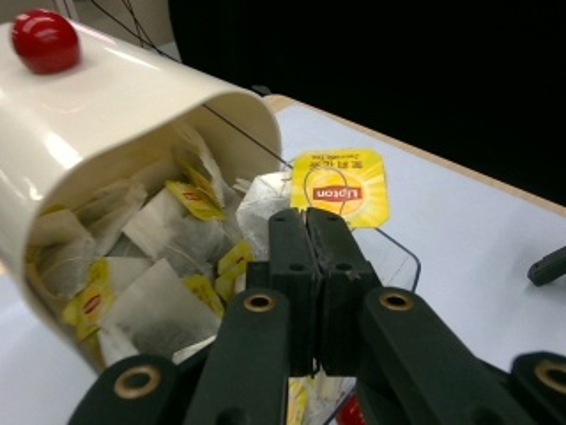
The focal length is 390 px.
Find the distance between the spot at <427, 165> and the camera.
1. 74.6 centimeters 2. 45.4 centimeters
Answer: 2.
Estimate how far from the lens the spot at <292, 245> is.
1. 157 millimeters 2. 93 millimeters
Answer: 2.
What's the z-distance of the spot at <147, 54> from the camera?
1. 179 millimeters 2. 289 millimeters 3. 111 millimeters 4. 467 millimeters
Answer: 1.
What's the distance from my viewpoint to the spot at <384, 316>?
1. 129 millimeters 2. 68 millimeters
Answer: 2.
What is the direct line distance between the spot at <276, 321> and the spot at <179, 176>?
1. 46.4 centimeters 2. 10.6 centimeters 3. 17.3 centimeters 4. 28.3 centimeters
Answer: 3.
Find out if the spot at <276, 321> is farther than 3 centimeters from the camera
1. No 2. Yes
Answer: 2.
